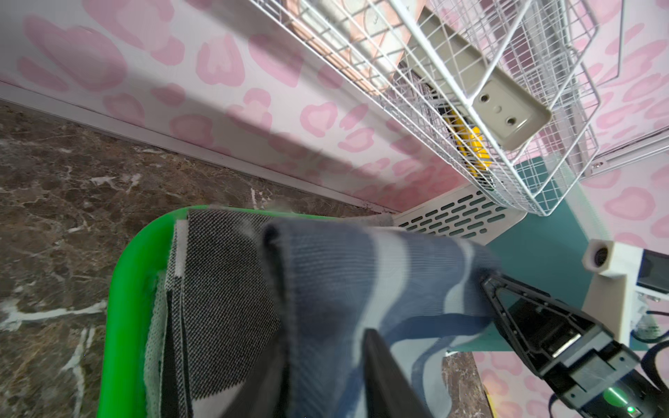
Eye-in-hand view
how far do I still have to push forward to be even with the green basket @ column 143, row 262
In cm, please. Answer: 7.7 cm.
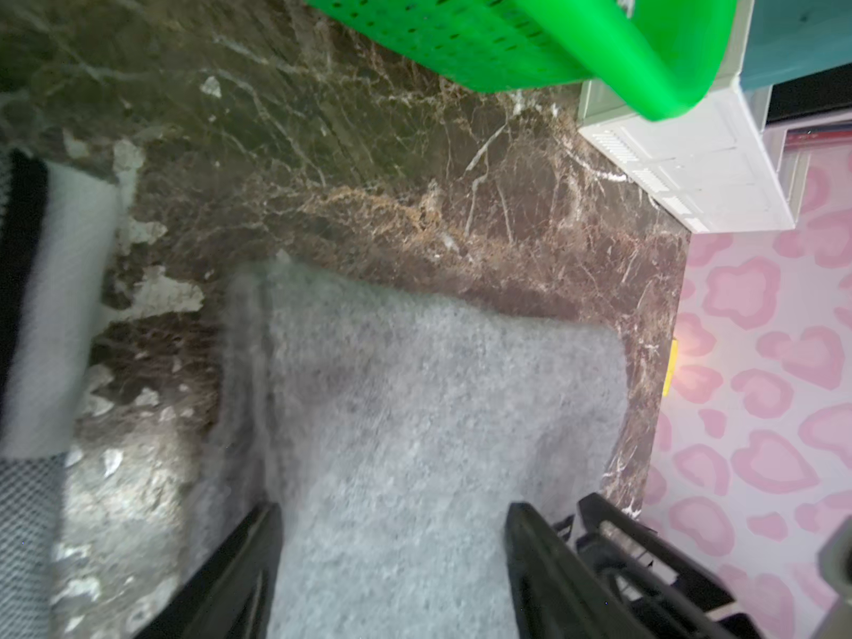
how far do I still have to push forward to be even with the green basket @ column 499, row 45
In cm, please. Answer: 10.5 cm.
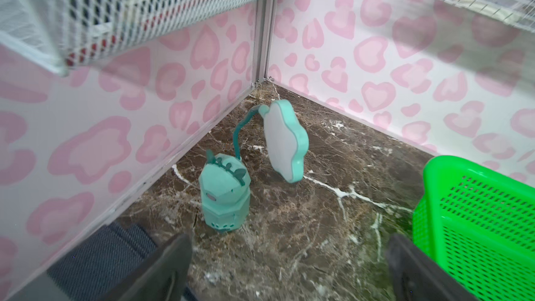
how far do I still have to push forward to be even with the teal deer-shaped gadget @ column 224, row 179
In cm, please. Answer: 11.3 cm.
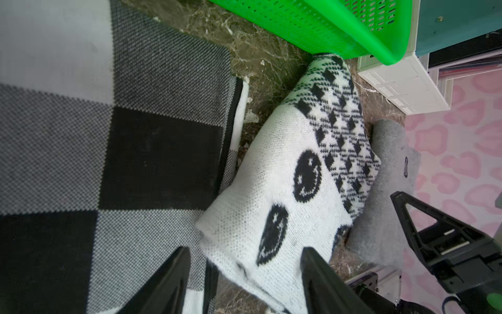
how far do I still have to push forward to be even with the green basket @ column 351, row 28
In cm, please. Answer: 15.7 cm.
